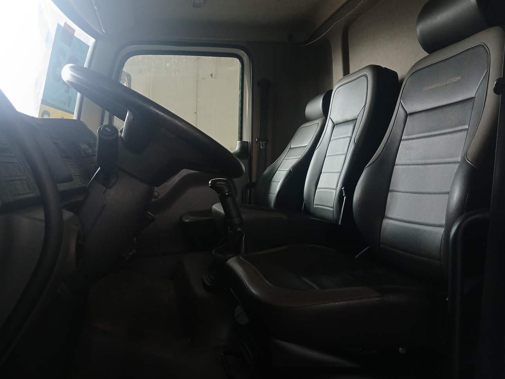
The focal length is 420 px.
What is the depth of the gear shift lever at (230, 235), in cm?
137.5
